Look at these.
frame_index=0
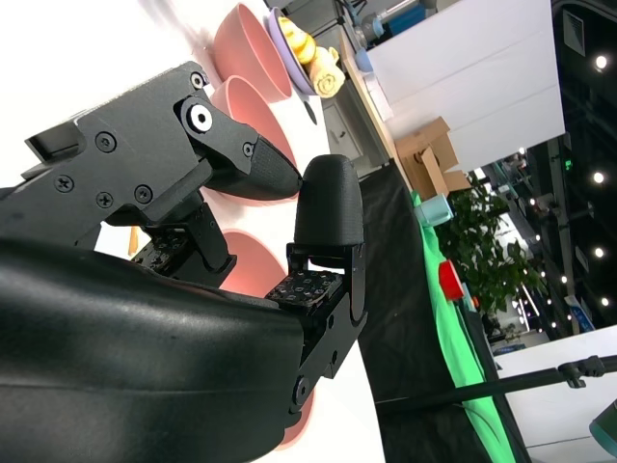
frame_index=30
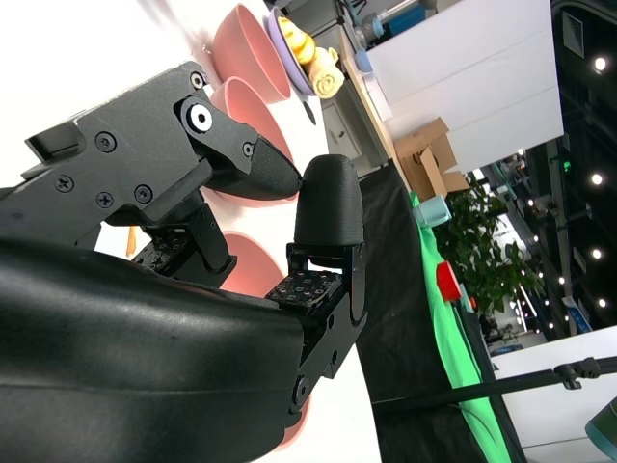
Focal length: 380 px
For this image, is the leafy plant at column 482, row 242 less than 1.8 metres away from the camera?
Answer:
No
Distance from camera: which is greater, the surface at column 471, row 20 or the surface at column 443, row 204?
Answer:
The surface at column 471, row 20
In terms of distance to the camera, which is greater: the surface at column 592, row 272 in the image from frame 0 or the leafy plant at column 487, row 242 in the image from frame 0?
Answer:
The surface at column 592, row 272 in the image from frame 0
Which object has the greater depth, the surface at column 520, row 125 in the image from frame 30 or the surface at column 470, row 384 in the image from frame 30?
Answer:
The surface at column 520, row 125 in the image from frame 30
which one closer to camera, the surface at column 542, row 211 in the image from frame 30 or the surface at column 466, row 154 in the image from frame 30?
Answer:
The surface at column 466, row 154 in the image from frame 30
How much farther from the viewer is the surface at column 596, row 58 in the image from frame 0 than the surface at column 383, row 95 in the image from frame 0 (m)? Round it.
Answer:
1.0 metres
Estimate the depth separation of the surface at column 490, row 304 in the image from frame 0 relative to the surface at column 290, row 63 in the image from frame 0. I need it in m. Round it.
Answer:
2.7 metres
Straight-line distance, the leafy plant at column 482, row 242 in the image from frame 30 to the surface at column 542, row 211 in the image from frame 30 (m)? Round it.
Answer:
0.9 metres
